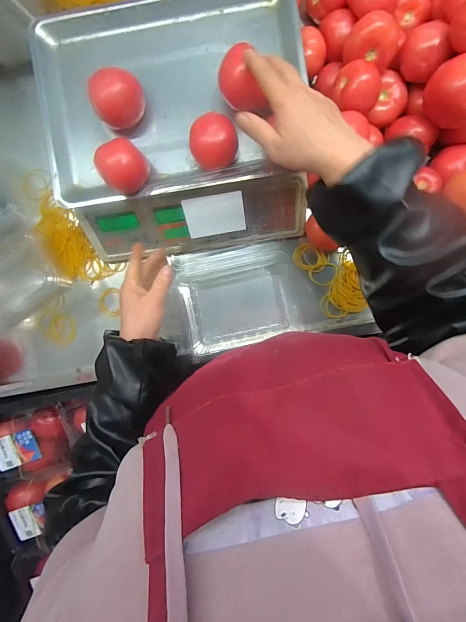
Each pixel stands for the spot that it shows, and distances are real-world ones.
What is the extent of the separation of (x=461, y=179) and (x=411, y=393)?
355mm

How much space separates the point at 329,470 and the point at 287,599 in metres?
0.066

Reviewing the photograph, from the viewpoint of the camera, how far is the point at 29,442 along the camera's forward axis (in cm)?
57.2

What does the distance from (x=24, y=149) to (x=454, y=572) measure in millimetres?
717

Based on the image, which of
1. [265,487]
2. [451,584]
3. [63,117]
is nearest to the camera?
[451,584]

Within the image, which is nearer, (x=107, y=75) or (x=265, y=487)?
(x=265, y=487)

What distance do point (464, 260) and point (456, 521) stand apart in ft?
0.640

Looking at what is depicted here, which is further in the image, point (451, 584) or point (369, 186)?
point (369, 186)

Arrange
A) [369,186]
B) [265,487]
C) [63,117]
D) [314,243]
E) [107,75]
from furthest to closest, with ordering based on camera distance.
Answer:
[314,243]
[63,117]
[107,75]
[369,186]
[265,487]

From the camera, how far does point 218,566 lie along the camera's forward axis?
0.587 ft

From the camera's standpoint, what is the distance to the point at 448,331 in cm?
26.0

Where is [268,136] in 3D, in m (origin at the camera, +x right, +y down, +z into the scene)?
(0.036, -0.178, 0.303)

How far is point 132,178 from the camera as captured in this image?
1.165ft

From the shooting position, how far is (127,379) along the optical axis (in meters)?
0.364

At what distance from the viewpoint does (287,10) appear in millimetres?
357

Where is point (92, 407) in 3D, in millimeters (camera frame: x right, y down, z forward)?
(-166, 113, 370)

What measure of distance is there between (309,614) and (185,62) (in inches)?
20.66

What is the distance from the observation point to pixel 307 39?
410 millimetres

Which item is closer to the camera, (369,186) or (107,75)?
(369,186)

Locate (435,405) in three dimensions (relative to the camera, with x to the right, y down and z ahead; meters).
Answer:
(0.130, 0.060, 0.198)

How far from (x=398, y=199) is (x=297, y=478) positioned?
0.237 m

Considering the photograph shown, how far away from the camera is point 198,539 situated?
192 mm

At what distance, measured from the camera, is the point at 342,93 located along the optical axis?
1.280 feet
